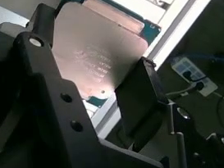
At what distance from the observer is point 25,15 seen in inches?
14.14

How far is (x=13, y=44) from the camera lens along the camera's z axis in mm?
105

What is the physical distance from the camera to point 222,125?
165.9cm

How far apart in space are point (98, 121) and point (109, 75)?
0.323 m

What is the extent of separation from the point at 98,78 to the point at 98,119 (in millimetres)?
319

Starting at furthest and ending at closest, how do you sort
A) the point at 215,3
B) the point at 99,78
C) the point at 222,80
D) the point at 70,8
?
1. the point at 222,80
2. the point at 215,3
3. the point at 99,78
4. the point at 70,8

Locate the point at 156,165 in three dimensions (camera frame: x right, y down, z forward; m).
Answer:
(0.012, 0.023, 0.094)

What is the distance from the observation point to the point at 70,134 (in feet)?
0.241

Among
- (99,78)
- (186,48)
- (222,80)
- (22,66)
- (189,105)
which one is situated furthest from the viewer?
(189,105)

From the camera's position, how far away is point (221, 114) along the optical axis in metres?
1.609

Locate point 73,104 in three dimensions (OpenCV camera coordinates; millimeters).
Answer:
(-10, 5, 84)

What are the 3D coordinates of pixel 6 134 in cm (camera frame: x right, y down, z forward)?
(-3.1, 1.5, 9.2)

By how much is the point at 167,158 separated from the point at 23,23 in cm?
30.9

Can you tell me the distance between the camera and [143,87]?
140 millimetres

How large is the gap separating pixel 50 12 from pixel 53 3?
0.757ft

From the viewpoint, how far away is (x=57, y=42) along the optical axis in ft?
0.456

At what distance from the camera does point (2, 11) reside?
35.9 cm

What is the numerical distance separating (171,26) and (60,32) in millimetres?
273

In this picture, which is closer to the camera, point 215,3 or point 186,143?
point 186,143

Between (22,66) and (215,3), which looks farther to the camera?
(215,3)

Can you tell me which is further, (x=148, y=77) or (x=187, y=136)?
(x=148, y=77)

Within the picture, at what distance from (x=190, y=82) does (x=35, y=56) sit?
4.562ft

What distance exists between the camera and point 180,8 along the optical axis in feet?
1.237
